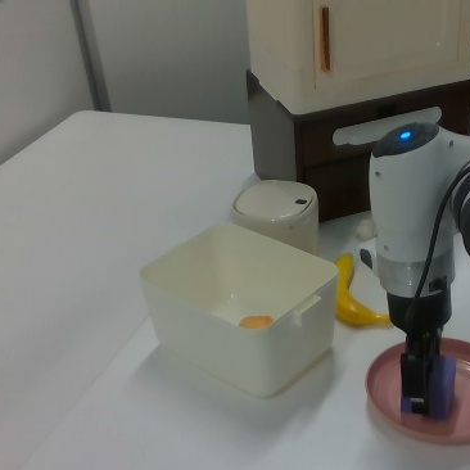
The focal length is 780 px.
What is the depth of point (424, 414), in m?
0.956
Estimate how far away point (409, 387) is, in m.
0.941
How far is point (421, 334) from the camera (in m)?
0.909
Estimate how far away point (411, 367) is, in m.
0.901
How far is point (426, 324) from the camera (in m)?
0.901
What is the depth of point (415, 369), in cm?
90.1
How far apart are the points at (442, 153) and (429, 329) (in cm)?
21.1
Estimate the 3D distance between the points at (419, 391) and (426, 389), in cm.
2.4
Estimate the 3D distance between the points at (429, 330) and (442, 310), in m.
0.028
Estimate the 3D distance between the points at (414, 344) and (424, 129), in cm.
25.6
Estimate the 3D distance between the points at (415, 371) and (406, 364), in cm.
1.4
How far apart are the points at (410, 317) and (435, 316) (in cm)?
2.9
